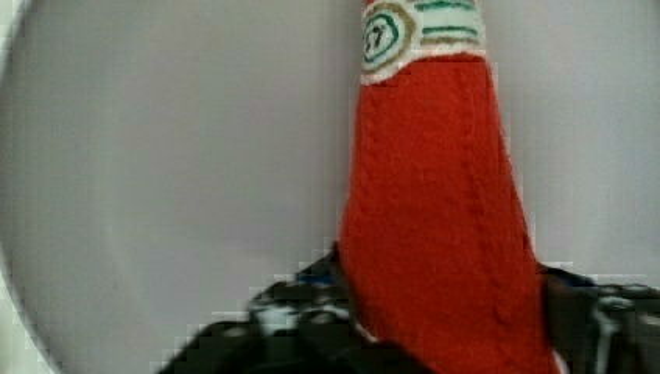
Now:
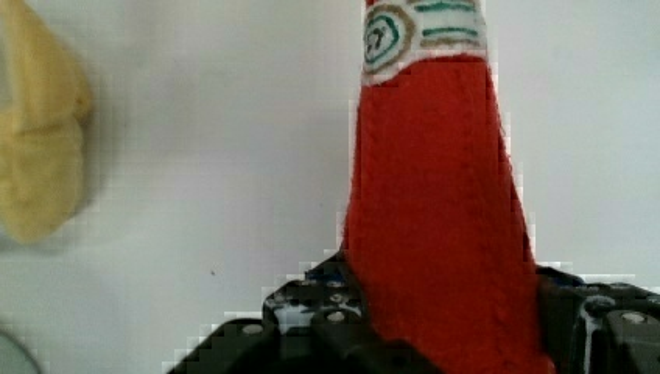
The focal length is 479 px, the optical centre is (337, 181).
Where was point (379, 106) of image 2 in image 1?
moved
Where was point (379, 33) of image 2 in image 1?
moved
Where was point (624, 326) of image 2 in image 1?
on the gripper
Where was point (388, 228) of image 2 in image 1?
moved
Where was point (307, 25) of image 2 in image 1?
out of view
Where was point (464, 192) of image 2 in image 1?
moved
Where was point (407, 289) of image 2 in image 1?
moved
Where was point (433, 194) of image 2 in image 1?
moved
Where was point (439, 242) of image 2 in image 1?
moved
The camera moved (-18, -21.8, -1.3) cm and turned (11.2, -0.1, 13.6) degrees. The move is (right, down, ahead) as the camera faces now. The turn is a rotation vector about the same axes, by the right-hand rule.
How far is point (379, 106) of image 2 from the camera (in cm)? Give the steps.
Match in image 1: it moved, so can't triangulate
Estimated depth ≈ 15.0 cm
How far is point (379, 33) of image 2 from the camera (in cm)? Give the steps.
Match in image 1: it moved, so can't triangulate
Estimated depth ≈ 15.6 cm
